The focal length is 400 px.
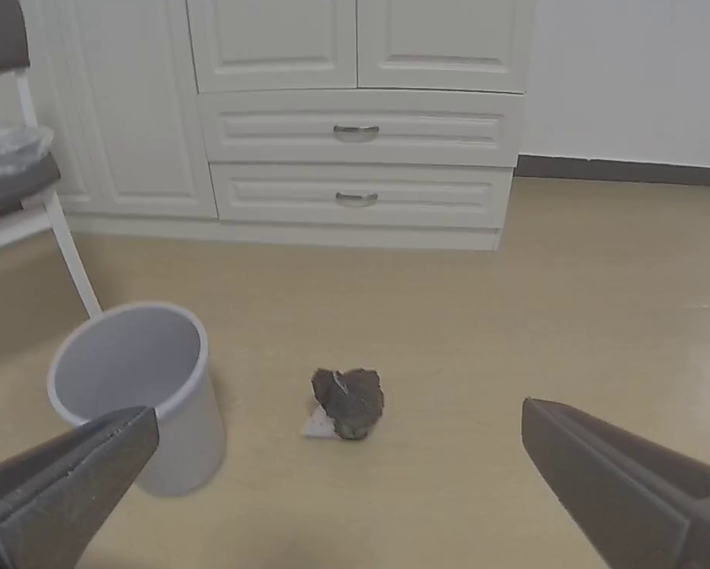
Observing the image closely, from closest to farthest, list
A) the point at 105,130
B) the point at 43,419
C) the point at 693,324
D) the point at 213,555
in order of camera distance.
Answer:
1. the point at 213,555
2. the point at 43,419
3. the point at 693,324
4. the point at 105,130

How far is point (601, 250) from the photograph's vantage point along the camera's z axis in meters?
1.086

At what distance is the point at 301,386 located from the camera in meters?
0.755

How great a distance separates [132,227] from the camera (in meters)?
1.143

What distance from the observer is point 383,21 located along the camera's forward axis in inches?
28.83

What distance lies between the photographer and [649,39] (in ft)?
3.575

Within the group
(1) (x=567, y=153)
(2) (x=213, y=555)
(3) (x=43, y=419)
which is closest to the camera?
(2) (x=213, y=555)

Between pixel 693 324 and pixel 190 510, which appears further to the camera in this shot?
pixel 693 324

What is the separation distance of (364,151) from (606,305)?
2.332 ft

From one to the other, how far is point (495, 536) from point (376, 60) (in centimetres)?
91.4

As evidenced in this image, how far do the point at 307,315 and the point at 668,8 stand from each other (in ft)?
5.387

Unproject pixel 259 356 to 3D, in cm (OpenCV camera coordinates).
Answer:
(-19.4, 15.2, 81.3)

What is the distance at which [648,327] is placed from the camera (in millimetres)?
835

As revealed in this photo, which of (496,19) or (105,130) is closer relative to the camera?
(496,19)

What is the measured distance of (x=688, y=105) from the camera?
47.98 inches

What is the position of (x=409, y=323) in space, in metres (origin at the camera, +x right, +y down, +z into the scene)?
(0.122, 0.088, 0.887)

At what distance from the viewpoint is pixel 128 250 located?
1104 mm

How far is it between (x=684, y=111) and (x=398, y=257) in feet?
4.486

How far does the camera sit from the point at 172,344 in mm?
605

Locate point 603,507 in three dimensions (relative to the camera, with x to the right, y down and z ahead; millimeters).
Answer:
(48, 45, 67)

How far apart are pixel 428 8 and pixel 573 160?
3.356 feet

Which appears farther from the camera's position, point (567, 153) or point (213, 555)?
point (567, 153)

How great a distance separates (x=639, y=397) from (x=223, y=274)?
1004mm
